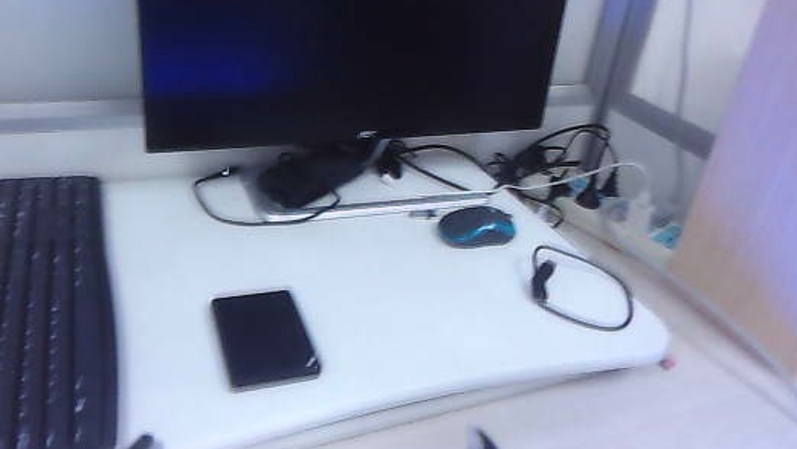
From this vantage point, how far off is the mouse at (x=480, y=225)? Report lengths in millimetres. 840mm.
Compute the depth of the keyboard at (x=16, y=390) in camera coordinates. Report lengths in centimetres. 54.8cm.
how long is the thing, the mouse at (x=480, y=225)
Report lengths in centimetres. 9.3cm.
